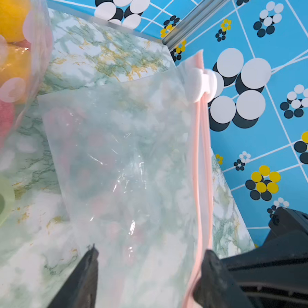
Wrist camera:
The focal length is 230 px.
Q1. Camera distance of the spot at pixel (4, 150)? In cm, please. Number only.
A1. 27.3

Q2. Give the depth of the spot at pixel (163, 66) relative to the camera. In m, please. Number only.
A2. 0.655

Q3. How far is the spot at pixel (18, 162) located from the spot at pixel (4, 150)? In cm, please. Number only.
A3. 2.1

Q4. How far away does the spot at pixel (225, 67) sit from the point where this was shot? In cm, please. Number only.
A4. 67.6

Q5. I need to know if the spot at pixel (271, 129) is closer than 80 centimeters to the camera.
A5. yep

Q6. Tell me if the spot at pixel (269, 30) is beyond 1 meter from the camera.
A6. nope

